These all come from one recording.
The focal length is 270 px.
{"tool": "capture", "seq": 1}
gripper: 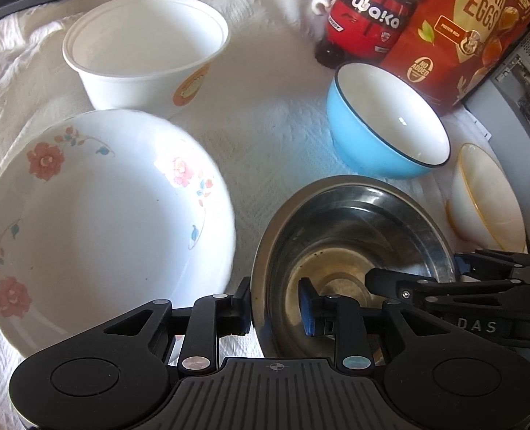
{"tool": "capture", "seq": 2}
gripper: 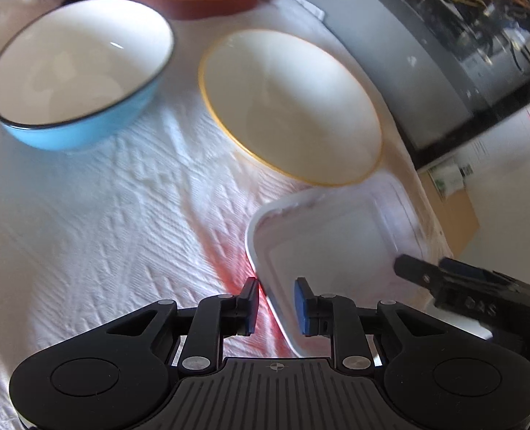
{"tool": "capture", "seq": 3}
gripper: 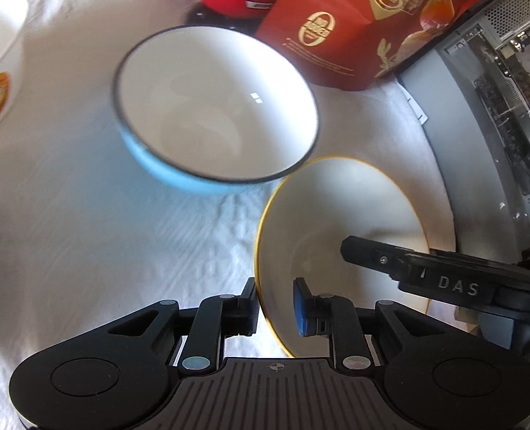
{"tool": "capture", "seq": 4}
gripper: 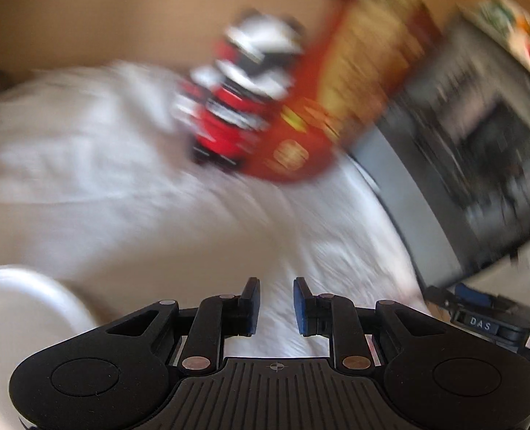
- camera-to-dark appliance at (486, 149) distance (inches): 12.2
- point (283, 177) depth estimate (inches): 16.1
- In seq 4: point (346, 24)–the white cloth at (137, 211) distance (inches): 12.6
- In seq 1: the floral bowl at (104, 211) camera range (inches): 6.8
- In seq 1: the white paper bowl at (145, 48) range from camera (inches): 8.4
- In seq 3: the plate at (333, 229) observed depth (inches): 6.9
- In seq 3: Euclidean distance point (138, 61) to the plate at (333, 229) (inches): 6.7
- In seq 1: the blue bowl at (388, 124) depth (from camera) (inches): 11.1
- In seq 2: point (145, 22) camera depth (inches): 6.0
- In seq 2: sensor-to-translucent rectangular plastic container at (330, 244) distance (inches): 8.3
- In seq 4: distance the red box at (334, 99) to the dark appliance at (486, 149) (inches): 10.4
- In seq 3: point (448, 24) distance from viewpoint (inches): 9.5
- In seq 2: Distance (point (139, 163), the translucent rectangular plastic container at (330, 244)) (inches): 6.3
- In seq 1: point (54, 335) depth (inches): 5.0
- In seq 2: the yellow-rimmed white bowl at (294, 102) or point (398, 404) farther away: yellow-rimmed white bowl at (294, 102)
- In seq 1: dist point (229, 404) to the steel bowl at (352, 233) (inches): 5.9
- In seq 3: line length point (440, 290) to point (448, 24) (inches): 14.3
